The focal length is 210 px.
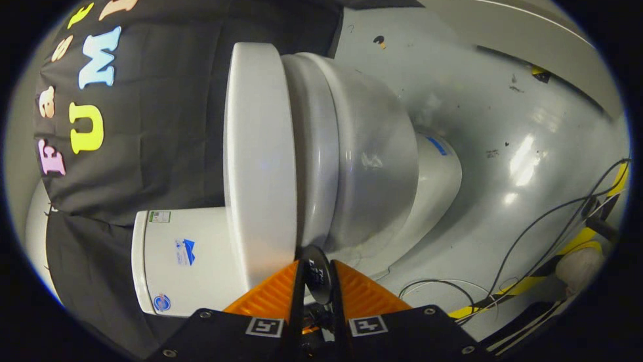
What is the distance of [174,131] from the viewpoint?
0.878 meters

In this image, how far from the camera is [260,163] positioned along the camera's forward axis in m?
0.116

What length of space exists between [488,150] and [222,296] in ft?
2.140

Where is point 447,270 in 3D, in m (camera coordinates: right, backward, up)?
(0.275, -0.373, -0.227)

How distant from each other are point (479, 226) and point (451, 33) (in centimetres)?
53.5

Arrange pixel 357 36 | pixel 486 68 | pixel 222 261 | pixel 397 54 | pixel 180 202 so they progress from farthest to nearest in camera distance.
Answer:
pixel 180 202 > pixel 357 36 > pixel 397 54 > pixel 222 261 > pixel 486 68

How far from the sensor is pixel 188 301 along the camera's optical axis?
33.3 centimetres

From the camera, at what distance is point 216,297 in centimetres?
36.6

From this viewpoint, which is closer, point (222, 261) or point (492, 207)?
point (492, 207)

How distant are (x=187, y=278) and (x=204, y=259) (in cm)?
7.2

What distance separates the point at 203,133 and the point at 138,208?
71.3 centimetres

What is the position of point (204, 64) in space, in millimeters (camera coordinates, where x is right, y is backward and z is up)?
(-546, -748, 612)

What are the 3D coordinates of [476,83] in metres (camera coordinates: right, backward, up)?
(0.336, -0.326, 0.237)

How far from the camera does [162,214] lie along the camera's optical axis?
0.467 metres

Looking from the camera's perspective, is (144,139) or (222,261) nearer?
(222,261)

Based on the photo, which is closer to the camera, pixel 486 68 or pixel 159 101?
pixel 486 68

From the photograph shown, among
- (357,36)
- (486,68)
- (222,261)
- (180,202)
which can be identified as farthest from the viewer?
(180,202)

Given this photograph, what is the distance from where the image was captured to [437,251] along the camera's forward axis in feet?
1.338

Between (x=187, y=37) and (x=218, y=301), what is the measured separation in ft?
3.783

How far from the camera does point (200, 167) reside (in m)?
1.051

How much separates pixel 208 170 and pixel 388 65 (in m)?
1.051

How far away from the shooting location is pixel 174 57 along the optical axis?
2.144ft

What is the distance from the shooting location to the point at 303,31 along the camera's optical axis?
827 millimetres
